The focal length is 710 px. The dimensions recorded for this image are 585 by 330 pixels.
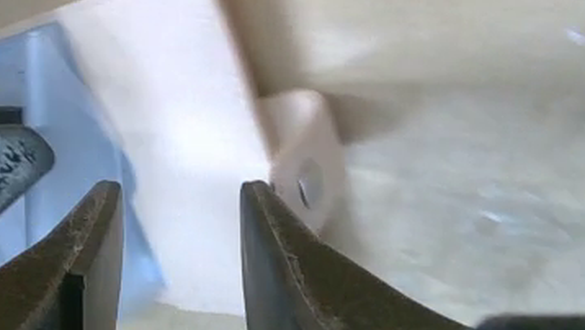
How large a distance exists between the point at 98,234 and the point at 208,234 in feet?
0.330

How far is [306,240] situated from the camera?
10.9cm

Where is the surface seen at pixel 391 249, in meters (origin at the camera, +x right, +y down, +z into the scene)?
(0.026, 0.023, 0.202)

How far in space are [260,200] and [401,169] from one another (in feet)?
0.228

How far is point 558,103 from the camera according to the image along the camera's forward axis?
6.63 inches

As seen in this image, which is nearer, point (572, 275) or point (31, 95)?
point (572, 275)

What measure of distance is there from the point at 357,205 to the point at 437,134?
0.103ft

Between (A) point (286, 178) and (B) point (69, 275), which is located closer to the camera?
(B) point (69, 275)

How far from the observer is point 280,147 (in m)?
0.189

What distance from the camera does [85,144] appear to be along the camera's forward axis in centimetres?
21.3

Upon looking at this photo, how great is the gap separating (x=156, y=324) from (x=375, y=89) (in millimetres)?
126

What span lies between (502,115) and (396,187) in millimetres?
34

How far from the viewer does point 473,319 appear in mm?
201

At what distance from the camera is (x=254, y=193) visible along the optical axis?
13.5 cm

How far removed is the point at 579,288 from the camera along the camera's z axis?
18.5cm

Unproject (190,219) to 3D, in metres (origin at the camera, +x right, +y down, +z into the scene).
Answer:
(-0.031, 0.016, 0.208)

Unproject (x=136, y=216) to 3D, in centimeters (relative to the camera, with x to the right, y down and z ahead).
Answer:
(-4.9, 1.6, 21.7)

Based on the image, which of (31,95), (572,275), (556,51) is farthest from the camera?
(31,95)

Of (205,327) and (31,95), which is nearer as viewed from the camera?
(31,95)

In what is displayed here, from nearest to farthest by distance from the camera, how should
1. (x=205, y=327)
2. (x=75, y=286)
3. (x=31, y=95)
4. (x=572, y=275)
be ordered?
(x=75, y=286) → (x=572, y=275) → (x=31, y=95) → (x=205, y=327)

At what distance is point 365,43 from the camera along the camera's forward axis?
180mm

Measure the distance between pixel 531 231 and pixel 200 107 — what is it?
0.089 m

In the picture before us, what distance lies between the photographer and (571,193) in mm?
176
